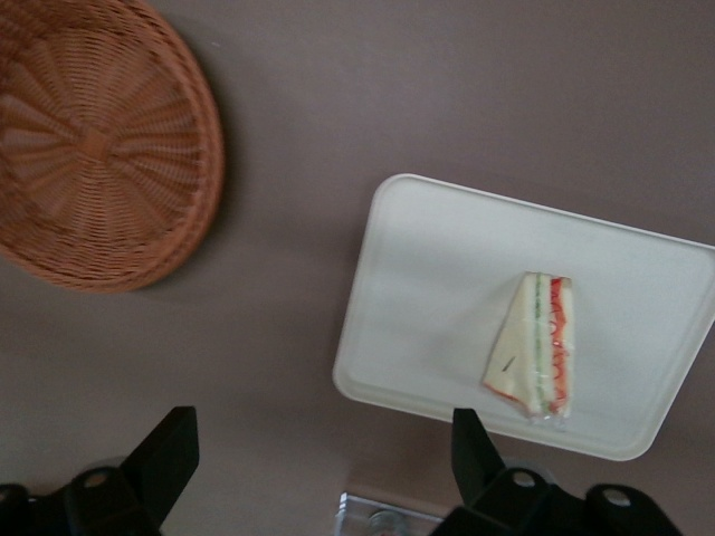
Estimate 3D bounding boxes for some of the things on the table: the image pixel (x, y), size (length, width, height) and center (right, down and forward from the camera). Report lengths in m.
- clear plastic object: [531, 364]; [0.140, 0.070, 0.065]; [0.184, 0.081, 0.449] m

